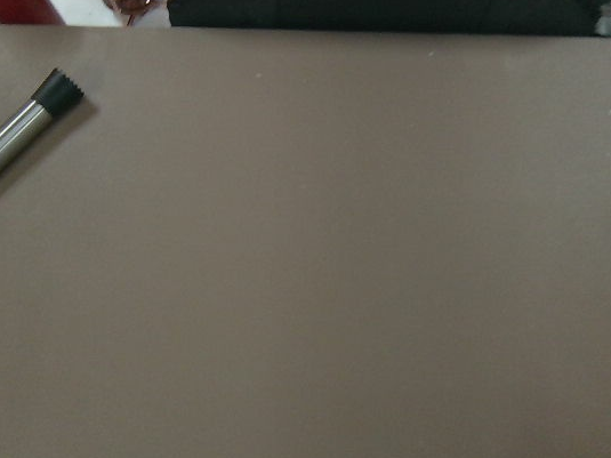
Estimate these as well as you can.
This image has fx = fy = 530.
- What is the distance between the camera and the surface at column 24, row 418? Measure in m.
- 0.390 metres
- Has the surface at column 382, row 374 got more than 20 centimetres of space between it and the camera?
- yes
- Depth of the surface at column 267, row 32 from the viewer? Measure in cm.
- 47.6 centimetres
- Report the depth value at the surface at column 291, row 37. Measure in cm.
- 47.4 centimetres
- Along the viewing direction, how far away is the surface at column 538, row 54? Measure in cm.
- 46.3 centimetres
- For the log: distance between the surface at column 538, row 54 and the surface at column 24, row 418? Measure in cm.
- 50.9 centimetres
